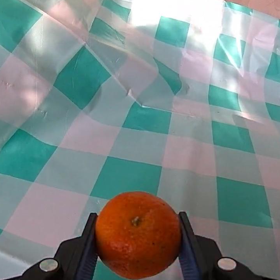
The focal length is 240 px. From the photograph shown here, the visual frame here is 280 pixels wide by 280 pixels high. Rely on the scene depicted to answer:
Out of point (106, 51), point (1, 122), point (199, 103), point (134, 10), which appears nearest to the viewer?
point (1, 122)

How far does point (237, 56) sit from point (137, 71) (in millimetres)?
223

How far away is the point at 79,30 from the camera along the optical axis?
0.24m

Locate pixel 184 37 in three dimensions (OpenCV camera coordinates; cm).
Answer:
(8.1, -19.0, 40.8)

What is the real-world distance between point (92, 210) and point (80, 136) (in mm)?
102

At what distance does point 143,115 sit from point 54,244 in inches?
7.99

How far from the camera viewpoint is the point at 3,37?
0.18 metres

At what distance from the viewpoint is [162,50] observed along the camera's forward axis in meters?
0.40

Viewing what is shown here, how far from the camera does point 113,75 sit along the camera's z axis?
0.28 meters

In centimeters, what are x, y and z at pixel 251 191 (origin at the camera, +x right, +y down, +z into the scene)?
(11.4, 5.1, 22.0)

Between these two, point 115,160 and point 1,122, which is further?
point 115,160

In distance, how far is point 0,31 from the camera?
0.580 feet

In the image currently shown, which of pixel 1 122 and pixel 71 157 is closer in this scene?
pixel 1 122

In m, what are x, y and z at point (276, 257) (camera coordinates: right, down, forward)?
(0.115, 0.096, 0.159)

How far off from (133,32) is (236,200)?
0.998ft

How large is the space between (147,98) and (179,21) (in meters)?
0.19

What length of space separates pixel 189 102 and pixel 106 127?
144 mm

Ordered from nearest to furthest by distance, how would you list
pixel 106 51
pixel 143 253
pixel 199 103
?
pixel 143 253 → pixel 106 51 → pixel 199 103

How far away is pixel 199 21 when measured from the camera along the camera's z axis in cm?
40.3

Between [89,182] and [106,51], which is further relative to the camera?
[106,51]

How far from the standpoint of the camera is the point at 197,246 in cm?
8.3

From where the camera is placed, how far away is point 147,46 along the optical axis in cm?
38.0

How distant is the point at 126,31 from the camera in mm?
355
